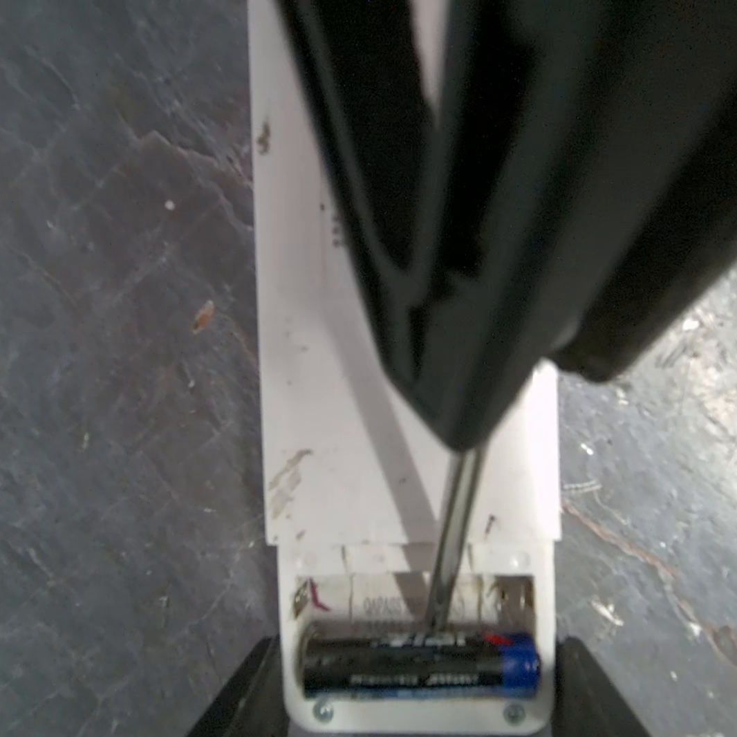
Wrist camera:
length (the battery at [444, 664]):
4 centimeters
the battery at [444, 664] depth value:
8 centimeters
